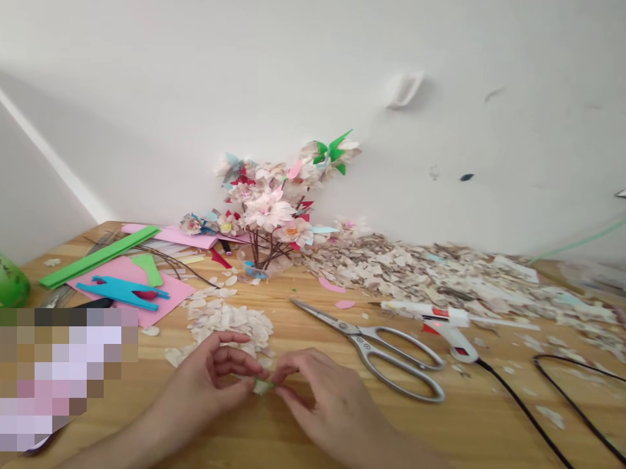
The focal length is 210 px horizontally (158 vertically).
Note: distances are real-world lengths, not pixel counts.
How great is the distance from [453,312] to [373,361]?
0.459 feet

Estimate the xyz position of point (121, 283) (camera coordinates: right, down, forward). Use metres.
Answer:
(-0.309, 0.109, 0.266)

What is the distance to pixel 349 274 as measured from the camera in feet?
1.60

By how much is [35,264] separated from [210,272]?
1.109 ft

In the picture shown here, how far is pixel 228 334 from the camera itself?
21.6cm

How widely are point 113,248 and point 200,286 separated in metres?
0.23

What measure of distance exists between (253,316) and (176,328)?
4.67 inches

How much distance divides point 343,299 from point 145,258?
41.2cm

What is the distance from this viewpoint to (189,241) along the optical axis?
43.3 centimetres

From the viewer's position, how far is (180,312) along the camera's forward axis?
284 mm

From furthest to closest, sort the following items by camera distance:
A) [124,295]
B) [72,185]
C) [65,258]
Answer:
[72,185]
[65,258]
[124,295]

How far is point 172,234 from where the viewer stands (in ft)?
1.43

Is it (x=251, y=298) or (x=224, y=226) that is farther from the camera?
(x=224, y=226)

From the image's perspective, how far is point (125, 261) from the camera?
328 mm

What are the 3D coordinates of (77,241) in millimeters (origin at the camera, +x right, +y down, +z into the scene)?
(-538, 21, 345)

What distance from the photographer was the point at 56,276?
0.24 metres

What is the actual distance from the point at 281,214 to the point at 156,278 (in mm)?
274

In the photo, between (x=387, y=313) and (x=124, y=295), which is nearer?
(x=124, y=295)

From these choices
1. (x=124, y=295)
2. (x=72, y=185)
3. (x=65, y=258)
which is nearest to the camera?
(x=124, y=295)

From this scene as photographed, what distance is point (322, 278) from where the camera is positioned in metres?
0.47

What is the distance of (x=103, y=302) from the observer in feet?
0.82

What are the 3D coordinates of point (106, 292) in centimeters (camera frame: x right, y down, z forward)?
(-32.9, 12.7, 25.6)

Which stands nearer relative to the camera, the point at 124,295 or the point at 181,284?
the point at 124,295
